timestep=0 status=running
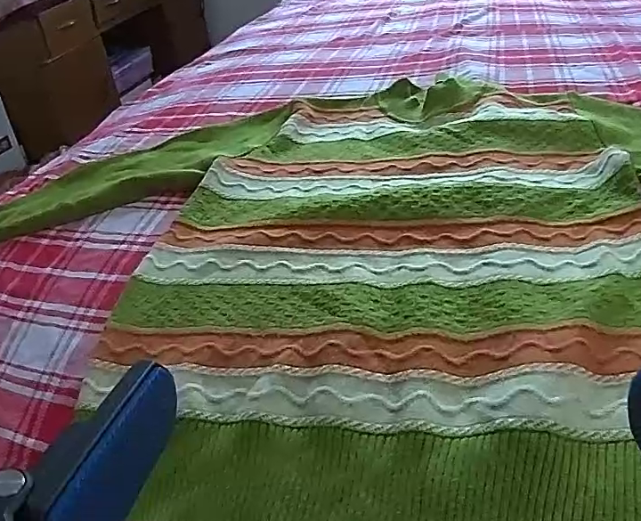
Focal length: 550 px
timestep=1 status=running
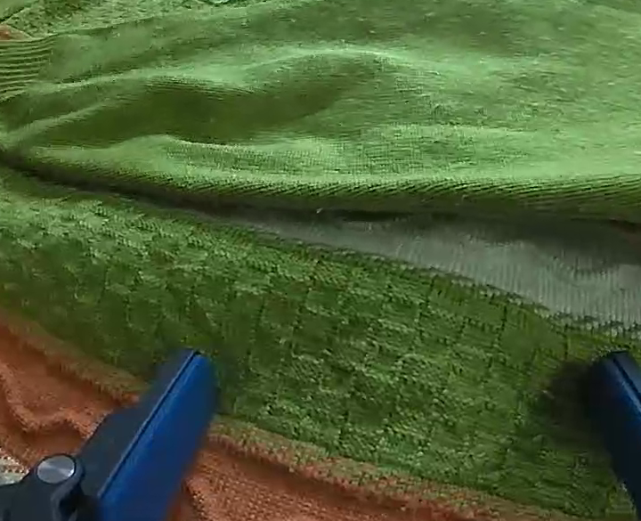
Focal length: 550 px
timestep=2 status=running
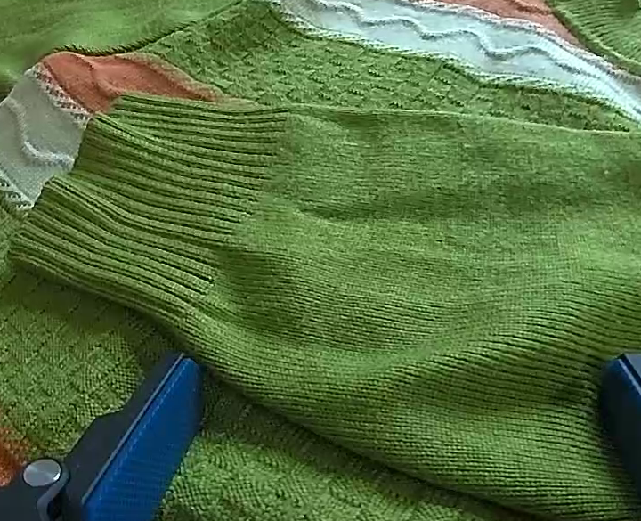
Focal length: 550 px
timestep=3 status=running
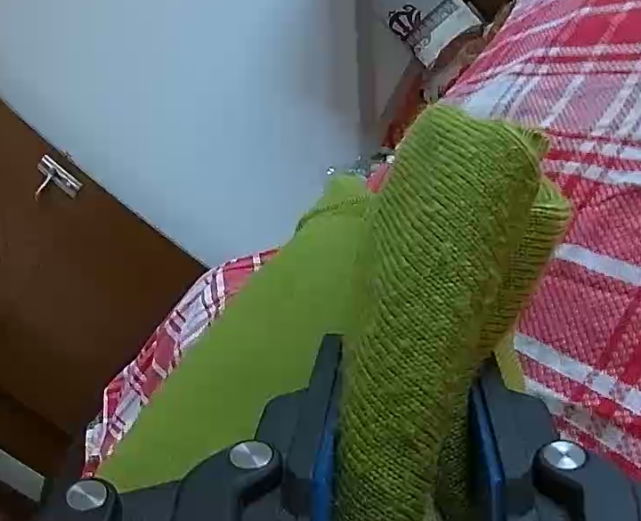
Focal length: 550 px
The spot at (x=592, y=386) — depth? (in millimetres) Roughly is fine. Somewhere near 159 mm.
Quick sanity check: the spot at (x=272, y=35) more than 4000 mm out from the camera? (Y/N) N
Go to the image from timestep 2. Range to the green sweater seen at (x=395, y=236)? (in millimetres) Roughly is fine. It's roughly 129 mm from the lens.
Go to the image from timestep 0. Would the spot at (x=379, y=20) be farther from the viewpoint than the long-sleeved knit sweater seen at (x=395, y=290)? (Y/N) Y
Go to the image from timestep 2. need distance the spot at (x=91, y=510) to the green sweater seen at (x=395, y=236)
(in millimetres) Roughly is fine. Straight line: 89 mm.
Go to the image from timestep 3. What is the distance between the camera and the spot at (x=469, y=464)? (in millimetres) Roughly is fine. It's roughly 90 mm from the lens.
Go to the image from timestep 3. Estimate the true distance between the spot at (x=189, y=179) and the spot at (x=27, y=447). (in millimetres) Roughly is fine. Best guess: 1136 mm.
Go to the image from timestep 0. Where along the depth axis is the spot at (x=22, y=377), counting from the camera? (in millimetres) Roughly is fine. The camera is 397 mm from the spot at (x=22, y=377).
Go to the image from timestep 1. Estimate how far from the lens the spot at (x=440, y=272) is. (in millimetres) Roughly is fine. Its depth is about 118 mm.
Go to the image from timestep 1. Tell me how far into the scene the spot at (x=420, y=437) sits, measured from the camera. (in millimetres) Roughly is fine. Roughly 100 mm.
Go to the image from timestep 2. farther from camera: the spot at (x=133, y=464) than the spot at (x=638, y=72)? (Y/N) N
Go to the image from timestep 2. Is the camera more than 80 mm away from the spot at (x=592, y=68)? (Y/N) Y
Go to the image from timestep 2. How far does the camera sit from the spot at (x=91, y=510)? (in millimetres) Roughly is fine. 70 mm.
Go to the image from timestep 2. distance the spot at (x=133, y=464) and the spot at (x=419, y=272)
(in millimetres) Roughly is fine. Somewhere around 72 mm.
